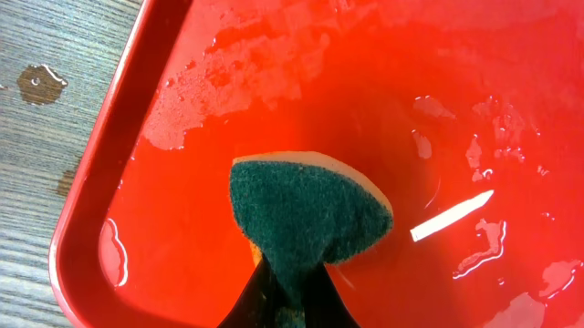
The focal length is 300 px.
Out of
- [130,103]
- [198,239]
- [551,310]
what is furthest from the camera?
[551,310]

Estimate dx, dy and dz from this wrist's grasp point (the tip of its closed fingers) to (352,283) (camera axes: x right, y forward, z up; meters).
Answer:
(0.036, 0.078, -0.036)

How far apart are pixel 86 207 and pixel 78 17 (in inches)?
3.48

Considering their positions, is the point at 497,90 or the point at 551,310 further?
the point at 551,310

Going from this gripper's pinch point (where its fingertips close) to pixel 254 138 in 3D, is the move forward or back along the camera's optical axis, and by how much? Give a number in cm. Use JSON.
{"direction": "forward", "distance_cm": 5.9}

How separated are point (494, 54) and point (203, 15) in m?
0.165

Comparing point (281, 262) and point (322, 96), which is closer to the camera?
point (281, 262)

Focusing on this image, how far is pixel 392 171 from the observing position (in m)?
0.169

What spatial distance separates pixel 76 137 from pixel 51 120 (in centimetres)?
1.3

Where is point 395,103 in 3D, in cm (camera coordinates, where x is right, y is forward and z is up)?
(5.8, 16.5, 3.5)

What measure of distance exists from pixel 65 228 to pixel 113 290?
0.042 m

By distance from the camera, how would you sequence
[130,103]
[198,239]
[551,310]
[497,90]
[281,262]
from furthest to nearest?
[551,310] > [497,90] > [198,239] > [130,103] > [281,262]

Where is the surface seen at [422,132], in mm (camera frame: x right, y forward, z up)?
(75, 170, 19)

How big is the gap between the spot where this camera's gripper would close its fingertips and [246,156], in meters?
0.074

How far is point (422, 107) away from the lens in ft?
0.553

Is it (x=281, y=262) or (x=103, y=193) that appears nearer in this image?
(x=281, y=262)

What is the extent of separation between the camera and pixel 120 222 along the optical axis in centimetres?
14.7

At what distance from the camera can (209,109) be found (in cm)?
14.9

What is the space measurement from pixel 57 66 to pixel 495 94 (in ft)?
0.772

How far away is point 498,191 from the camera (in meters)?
0.183

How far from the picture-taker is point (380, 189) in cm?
16.9

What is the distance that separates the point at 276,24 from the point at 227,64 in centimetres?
3.2

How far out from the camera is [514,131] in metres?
0.181

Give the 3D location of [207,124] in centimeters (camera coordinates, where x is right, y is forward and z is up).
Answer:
(-4.3, 14.9, 2.1)

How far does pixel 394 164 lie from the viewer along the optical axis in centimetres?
16.9

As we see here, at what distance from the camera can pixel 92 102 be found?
141mm

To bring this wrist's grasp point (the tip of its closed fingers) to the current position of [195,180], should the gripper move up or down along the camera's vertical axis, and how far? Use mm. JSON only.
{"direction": "up", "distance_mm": 26}
